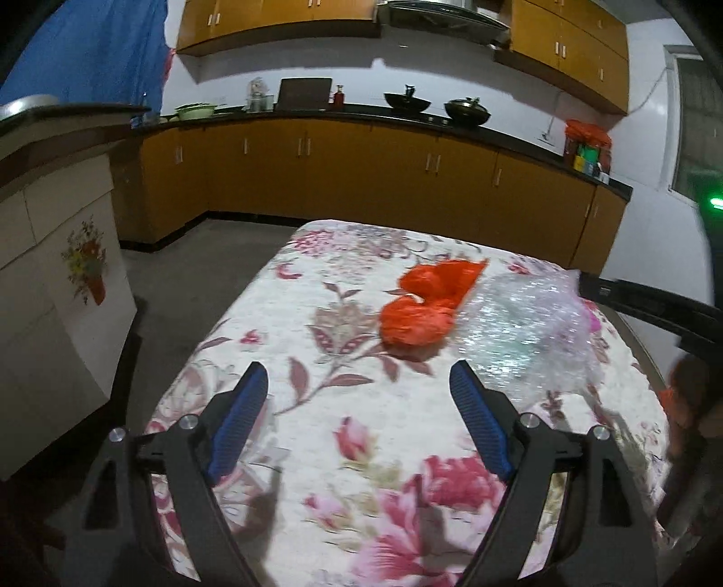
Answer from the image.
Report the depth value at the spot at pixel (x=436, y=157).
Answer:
1419 millimeters
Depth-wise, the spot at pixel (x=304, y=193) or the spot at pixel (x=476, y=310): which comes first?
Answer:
the spot at pixel (x=476, y=310)
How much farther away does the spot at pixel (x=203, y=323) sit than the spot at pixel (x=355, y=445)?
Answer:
787 millimeters
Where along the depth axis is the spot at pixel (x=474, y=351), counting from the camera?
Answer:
253 millimeters
